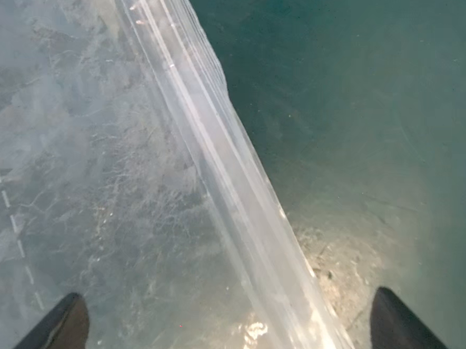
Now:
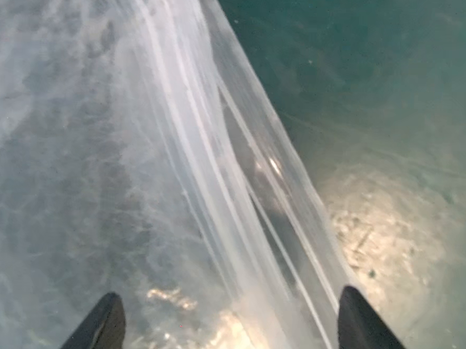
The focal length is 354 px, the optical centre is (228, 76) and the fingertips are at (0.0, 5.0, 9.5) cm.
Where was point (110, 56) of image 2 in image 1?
[134, 91]
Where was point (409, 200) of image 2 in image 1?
[356, 220]
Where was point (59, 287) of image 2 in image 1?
[75, 282]
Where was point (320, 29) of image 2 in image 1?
[297, 94]
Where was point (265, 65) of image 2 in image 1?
[257, 115]
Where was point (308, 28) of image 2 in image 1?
[288, 92]
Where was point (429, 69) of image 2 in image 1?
[369, 127]
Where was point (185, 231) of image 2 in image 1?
[188, 240]
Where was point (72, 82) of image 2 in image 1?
[100, 108]
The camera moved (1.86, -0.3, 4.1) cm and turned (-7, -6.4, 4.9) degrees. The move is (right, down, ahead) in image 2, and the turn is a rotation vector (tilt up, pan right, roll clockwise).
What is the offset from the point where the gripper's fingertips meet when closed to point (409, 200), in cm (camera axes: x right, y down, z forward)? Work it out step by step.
In image 1: (356, 220)
Lens distortion: small, but non-square pixels can throw off triangulation
Depth ~ 11.8 cm
Right of the camera ~ 6.1 cm
Down from the camera ~ 3.9 cm
Offset = (right, down, depth) - fingertips = (6.1, 3.9, 11.8) - (0.0, 5.0, 9.5) = (6.1, -1.1, 2.3) cm
Is that point where the fingertips would close? no
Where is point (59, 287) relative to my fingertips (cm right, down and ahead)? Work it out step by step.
In image 1: (75, 282)
Lens distortion: small
Corrected for the turn = (75, 282) rotated by (7, 6.4, -4.9) degrees = (142, 231)
Disparity in x = 142 - 59 = 83 px
Pixels from centre = 142 - 228 = -86 px
Depth = (focal length * move right - pixels from centre * move ahead) / disparity = (354 * 1.86 - (-86) * 4.1) / 83 = (658.44 - (-352.6)) / 83 = 1011.04 / 83 = 12.2 cm
Right of the camera ~ -5.8 cm
Down from the camera ~ 6.8 cm
Offset = (right, down, depth) - fingertips = (-5.8, 6.8, 12.2) - (0.0, 5.0, 9.5) = (-5.8, 1.8, 2.7) cm
Is that point where the fingertips would close? no
